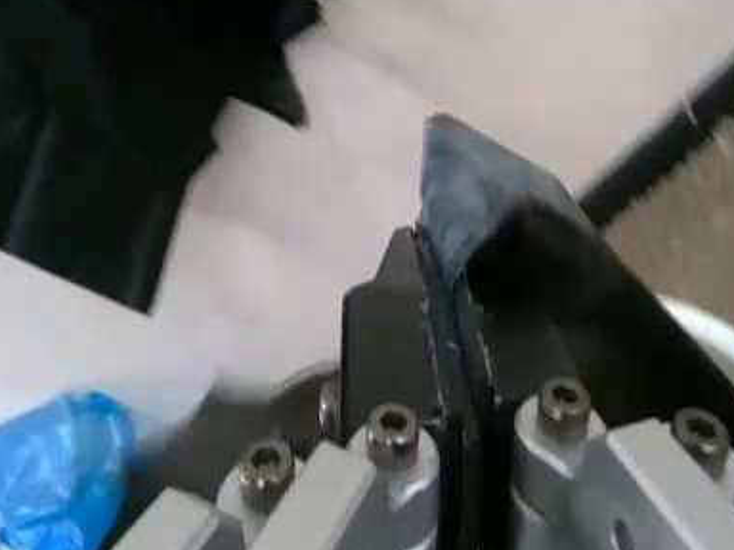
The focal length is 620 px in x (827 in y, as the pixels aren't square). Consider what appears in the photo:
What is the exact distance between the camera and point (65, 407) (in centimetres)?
73.6

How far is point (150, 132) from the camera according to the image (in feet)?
1.54

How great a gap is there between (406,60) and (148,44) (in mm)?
204

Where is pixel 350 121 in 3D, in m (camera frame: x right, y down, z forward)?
(-0.015, -0.101, 0.545)

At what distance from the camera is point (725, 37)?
1.768 ft

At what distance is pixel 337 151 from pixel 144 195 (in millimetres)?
173

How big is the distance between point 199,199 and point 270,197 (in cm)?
6.6

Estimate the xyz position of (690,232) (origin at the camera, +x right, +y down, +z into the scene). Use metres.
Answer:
(0.299, -0.030, 0.577)

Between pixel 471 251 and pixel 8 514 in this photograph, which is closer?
pixel 471 251

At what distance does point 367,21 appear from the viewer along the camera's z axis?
1.580 ft

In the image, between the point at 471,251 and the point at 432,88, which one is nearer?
the point at 471,251

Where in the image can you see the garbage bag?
(515, 226)

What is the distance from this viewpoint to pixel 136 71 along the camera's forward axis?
0.44 meters

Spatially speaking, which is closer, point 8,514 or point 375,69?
point 375,69

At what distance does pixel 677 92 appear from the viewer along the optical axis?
0.57 meters

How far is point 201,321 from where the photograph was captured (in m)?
0.70

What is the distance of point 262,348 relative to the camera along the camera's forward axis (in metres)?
0.76

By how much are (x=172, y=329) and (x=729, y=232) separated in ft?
1.86
